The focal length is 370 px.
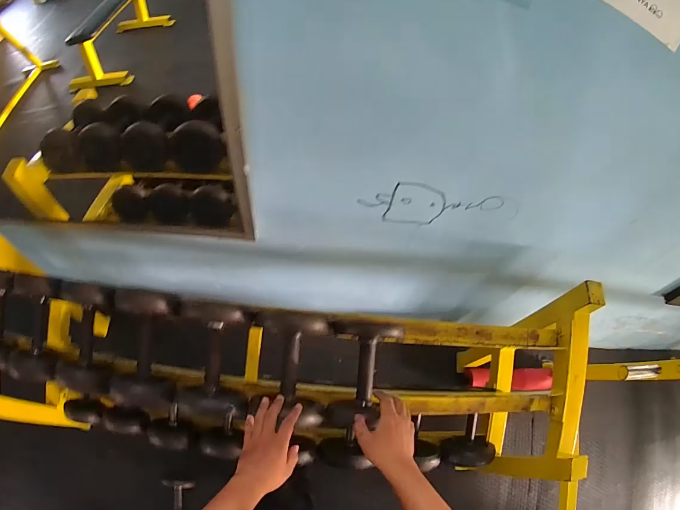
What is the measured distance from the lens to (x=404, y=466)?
472 mm

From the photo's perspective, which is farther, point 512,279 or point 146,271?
point 146,271

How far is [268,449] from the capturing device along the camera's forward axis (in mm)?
506

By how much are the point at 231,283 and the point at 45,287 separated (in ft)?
2.036

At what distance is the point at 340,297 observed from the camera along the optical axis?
1110 millimetres

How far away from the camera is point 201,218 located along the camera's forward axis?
3.945 ft

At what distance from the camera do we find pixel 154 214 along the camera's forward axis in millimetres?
1199

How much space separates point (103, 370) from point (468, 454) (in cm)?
99.8

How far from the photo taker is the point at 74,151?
0.773m

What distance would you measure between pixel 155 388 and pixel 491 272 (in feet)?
2.746

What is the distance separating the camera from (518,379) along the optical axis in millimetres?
1426

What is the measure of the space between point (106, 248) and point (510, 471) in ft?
4.822

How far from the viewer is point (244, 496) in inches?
16.68

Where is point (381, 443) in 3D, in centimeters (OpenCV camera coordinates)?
(6.5, 28.5, 50.4)

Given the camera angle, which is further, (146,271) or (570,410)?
(146,271)

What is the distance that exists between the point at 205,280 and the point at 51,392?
722mm

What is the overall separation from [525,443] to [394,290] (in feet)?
3.275

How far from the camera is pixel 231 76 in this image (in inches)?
16.61

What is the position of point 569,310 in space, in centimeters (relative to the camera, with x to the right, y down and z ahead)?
(57.9, 12.5, 78.4)

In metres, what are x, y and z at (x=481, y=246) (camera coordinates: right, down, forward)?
(0.325, -0.024, 0.800)

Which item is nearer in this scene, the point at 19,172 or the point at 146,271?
the point at 19,172
